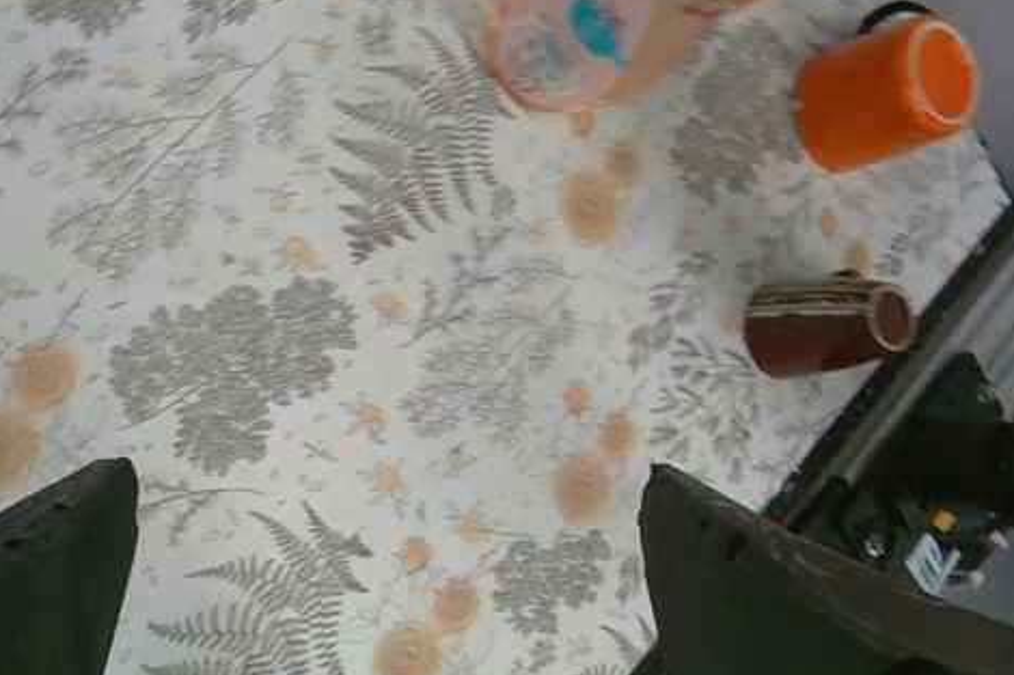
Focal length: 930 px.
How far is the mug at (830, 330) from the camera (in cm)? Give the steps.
Real size ≈ 5.6 cm
Opposite edges: (822, 281), (837, 368)
Size in pixels = √((837 - 822)² + (368 - 281)²) = 88 px
Distance = focal length × real size / size in pixels = 930 × 5.6 / 88 = 59.2 cm
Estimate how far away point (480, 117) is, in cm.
54.4
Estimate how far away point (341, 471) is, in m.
0.490
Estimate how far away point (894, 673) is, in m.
0.072
